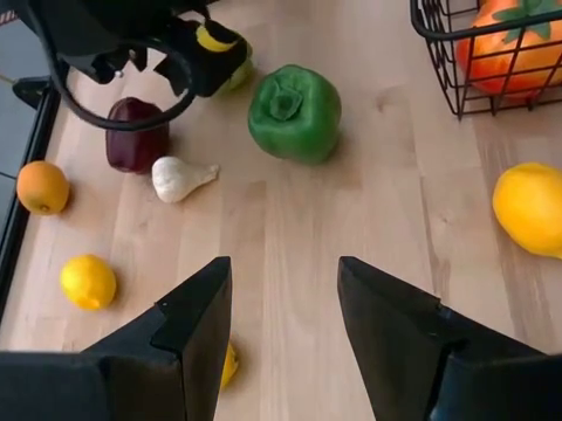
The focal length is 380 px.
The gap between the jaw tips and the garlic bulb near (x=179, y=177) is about 295 mm.
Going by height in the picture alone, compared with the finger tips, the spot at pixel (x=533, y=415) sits lower.
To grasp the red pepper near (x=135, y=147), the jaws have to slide left.
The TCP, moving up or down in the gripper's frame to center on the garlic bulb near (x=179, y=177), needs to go 41 mm down.
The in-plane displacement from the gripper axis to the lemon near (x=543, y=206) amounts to 174 mm to the right and 21 mm down.
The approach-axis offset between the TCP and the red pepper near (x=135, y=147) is 314 mm.
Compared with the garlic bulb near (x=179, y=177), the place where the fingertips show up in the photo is lower.
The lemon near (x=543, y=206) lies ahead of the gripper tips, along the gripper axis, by 129 mm.
